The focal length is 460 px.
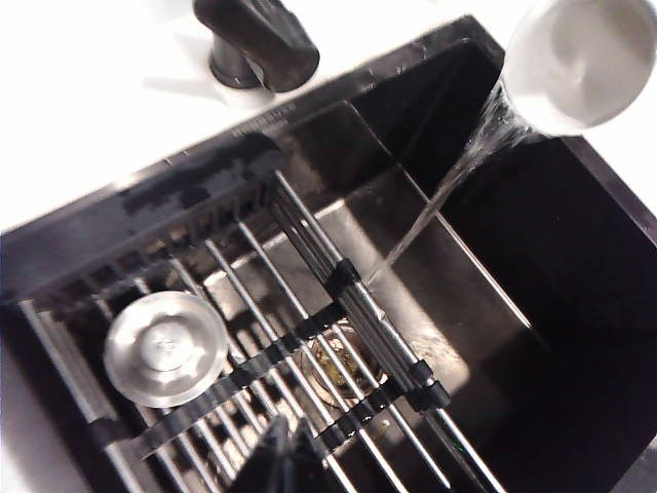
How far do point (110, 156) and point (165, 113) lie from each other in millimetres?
54

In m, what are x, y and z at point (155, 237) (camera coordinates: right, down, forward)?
(-0.130, -0.007, 0.334)

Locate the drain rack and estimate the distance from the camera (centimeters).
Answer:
(309,339), 39.0 centimeters

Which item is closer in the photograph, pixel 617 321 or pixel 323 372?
pixel 323 372

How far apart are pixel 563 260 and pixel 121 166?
433mm

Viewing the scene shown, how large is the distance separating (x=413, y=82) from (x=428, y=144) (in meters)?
0.126

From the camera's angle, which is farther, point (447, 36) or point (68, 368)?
point (447, 36)

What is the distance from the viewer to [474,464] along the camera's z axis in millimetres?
339

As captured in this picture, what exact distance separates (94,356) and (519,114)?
348mm

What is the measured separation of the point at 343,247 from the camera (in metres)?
0.574

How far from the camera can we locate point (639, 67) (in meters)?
0.262

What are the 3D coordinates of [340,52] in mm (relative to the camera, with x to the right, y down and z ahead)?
(3, -176, 421)

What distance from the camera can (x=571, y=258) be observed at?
1.598ft

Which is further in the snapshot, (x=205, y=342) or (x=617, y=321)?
(x=617, y=321)

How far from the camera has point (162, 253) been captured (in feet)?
1.235

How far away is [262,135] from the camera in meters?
0.365

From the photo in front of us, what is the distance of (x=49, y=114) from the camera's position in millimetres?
344

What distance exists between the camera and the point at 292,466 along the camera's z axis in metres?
0.082

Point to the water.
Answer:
(431, 210)
